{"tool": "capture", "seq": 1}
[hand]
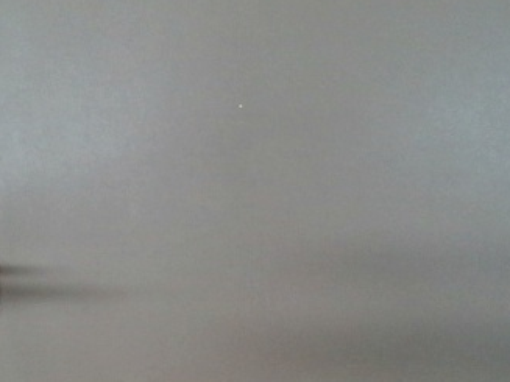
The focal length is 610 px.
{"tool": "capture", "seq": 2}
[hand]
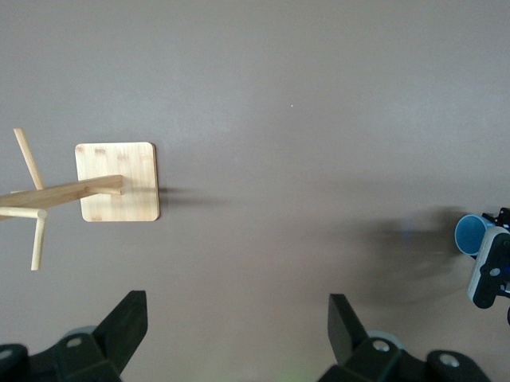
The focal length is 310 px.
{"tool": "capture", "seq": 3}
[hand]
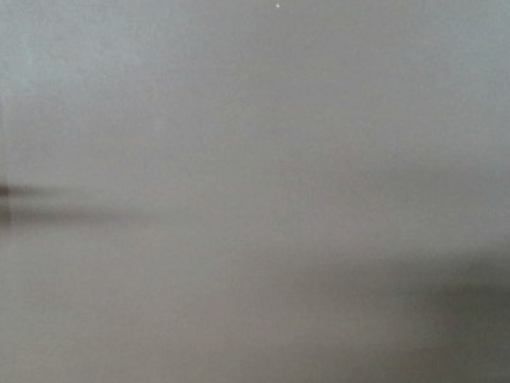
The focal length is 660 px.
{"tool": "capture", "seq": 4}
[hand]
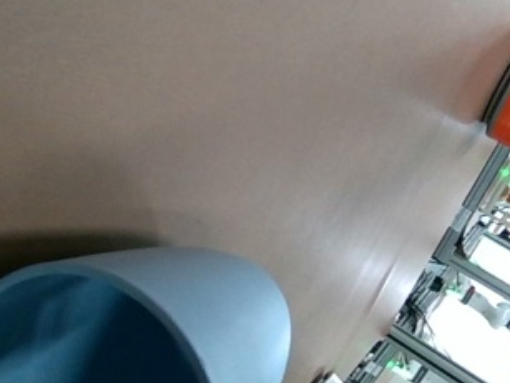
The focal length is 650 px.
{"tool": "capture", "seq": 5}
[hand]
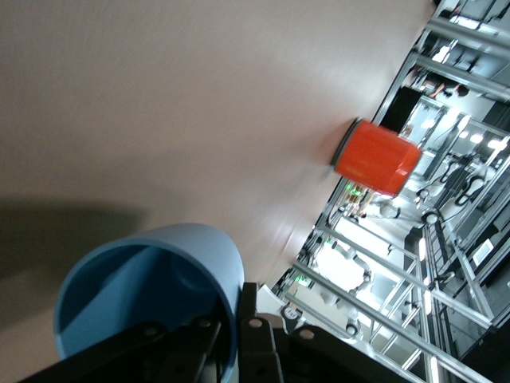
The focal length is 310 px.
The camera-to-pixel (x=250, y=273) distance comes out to 70.3 cm.
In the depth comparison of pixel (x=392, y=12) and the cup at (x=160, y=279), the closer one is the cup at (x=160, y=279).
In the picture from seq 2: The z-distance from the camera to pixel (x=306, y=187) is 61.8 cm.
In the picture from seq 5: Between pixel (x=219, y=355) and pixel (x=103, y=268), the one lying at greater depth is pixel (x=103, y=268).
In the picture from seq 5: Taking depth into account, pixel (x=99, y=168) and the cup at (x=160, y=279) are 8.7 cm apart.
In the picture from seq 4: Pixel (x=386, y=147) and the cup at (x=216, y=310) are 33.9 cm apart.
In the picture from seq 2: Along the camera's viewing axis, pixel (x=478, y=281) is 42.6 cm out.
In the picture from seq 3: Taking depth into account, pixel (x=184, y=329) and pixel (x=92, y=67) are 26.1 cm apart.
